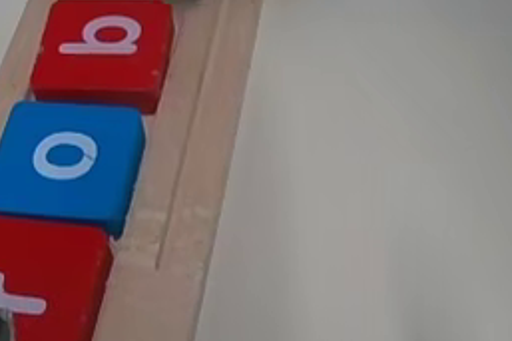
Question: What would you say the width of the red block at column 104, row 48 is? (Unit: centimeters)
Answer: 3.1

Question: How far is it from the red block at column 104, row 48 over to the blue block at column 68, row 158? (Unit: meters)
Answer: 0.034

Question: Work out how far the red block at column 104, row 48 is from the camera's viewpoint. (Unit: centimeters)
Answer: 18.7

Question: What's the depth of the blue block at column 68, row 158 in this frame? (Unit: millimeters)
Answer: 170

